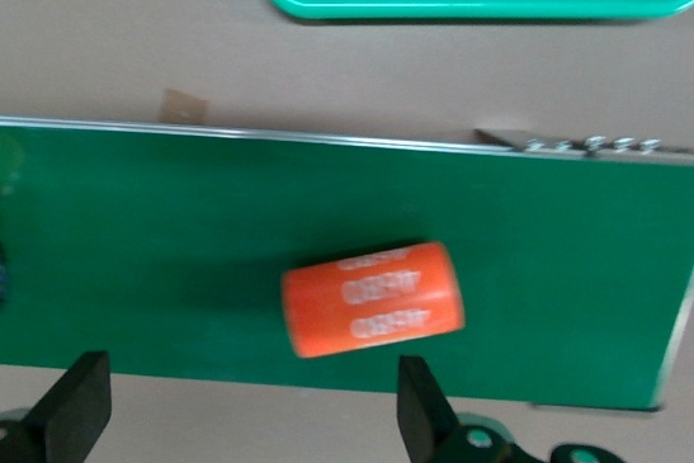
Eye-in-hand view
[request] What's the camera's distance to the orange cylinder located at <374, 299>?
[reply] ~238 millimetres.
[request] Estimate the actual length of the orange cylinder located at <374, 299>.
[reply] ~86 millimetres.
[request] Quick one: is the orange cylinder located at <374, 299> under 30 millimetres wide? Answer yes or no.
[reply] No.
